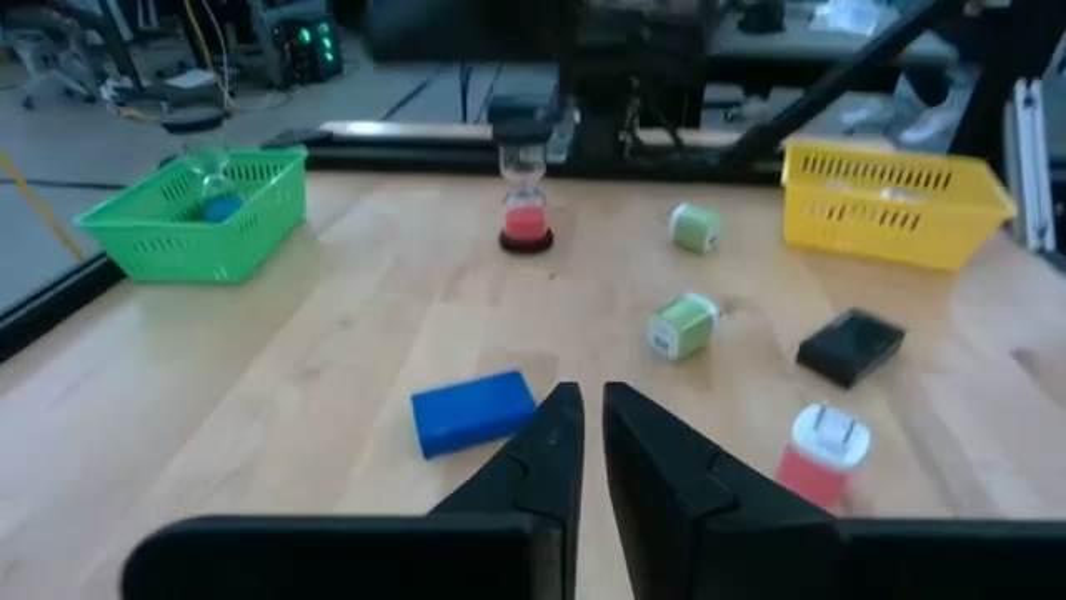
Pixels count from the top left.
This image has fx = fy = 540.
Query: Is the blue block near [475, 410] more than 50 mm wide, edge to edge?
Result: no
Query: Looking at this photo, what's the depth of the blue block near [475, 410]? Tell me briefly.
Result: Around 278 mm.
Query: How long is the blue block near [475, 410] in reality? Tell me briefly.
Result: Estimated 60 mm.
